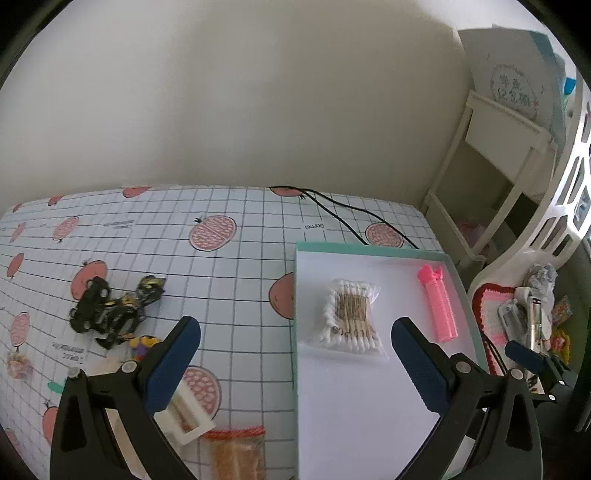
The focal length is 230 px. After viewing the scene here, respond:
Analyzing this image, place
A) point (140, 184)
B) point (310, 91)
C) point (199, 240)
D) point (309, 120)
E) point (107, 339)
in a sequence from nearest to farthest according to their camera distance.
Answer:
point (107, 339)
point (199, 240)
point (310, 91)
point (309, 120)
point (140, 184)

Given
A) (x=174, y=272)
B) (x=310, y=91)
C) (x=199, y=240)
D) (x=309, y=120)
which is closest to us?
(x=174, y=272)

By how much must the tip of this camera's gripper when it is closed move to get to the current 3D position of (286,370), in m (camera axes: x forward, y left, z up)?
(0.065, 0.007, -0.075)

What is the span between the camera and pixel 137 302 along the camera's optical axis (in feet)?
0.61

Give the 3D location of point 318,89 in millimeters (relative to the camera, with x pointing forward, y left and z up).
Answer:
(314, -42, 285)

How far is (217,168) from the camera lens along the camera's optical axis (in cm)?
42.3

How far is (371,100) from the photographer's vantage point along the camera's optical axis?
1.068ft

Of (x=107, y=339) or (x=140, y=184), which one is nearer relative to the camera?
(x=107, y=339)

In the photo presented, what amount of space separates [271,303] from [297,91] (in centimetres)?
34.3

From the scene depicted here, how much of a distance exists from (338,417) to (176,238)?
288 mm

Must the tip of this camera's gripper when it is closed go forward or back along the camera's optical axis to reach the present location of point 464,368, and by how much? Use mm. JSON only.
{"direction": "back", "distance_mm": 72}

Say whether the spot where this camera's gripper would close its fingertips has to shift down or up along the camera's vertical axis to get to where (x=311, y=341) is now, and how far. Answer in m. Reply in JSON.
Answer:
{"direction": "down", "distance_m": 0.044}

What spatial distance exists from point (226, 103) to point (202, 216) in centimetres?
21.1

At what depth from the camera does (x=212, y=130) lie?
0.36 metres

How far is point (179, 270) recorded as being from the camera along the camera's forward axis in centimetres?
25.1

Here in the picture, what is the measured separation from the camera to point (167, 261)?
255 mm

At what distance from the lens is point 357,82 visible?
300 millimetres

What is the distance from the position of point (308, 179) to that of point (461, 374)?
1.475ft

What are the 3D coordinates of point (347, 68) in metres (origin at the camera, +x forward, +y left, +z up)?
(0.281, -0.090, 0.317)

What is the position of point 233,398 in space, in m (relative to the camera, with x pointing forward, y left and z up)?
(0.170, 0.054, -0.130)

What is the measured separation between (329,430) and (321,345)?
0.08 m

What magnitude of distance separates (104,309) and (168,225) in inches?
6.16

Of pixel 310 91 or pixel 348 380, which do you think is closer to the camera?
pixel 348 380

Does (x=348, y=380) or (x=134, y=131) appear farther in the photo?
(x=134, y=131)

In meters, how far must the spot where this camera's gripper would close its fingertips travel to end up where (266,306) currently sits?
0.11

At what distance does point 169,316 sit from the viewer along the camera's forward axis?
0.692 feet

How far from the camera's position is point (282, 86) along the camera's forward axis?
0.31m
